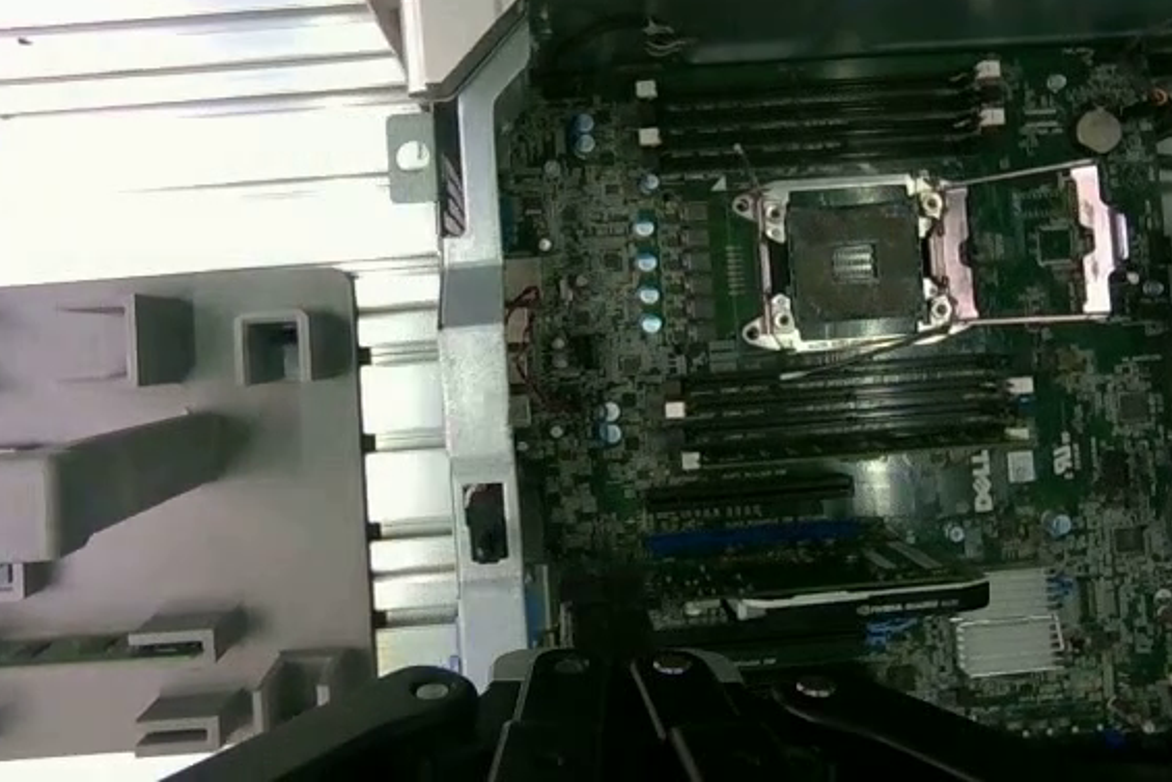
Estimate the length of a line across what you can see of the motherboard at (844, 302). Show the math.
Real size ≈ 26.3 cm
Opposite edges: (834, 61), (860, 662)
Size in the image = sqrt((860 - 834)^2 + (662 - 61)^2) = 602 px
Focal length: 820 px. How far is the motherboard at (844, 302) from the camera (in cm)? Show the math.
Depth = focal length * real size / size in the image = 820 * 26.3 / 602 = 35.8 cm
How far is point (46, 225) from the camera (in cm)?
37.1
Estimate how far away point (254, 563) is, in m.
0.363
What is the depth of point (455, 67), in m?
0.213
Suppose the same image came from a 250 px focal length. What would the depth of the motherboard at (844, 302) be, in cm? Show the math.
Depth = focal length * real size / size in the image = 250 * 26.3 / 602 = 10.9 cm
